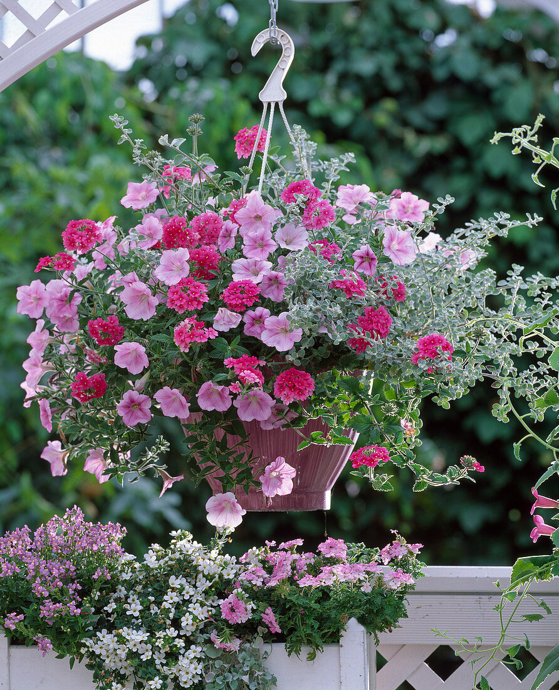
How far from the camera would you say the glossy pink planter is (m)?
Depth: 1.58 m.
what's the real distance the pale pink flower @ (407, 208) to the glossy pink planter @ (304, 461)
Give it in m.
My estimate is 0.39 m.
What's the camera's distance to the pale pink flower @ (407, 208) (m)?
Roughly 1.57 m.
